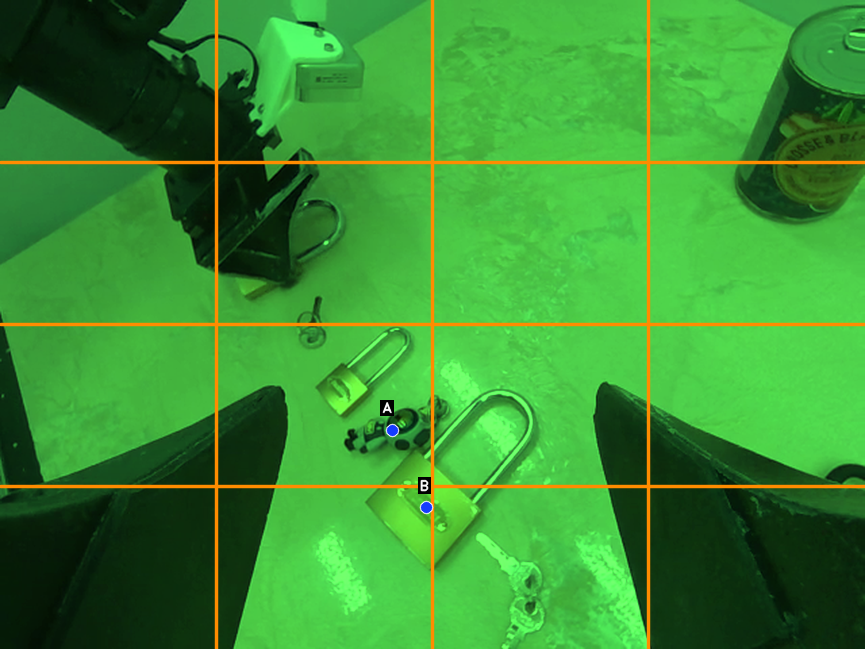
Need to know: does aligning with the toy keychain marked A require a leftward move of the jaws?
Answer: Yes.
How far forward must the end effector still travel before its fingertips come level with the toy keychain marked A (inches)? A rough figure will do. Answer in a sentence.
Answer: The along-axis distance from the fingertips to the toy keychain marked A works out to 3 inches.
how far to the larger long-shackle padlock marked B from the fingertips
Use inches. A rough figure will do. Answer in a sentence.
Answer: Measured at the fingertips, my distance to the larger long-shackle padlock marked B is 7 inches.
